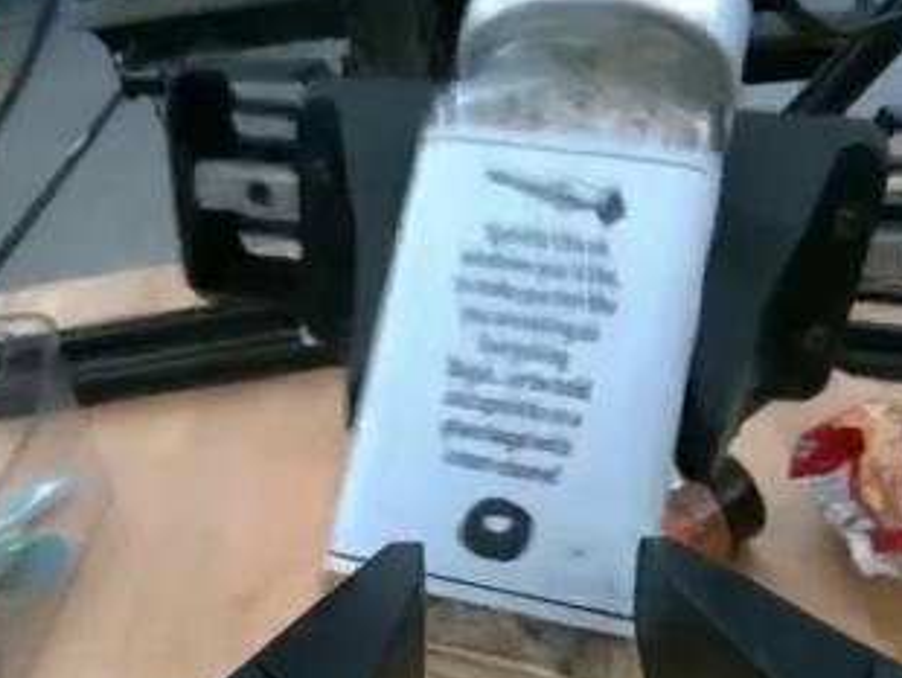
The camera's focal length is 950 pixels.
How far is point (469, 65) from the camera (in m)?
0.13
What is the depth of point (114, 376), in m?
0.60
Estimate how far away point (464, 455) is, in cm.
11.9
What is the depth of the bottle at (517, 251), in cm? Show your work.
True size: about 3.9 cm
Endpoints: (402, 227), (698, 290)
Size in the image = sqrt((698 - 402)^2 + (290 - 227)^2) = 303 px
Depth = focal length * true size / size in the image = 950 * 3.9 / 303 = 12.2 cm
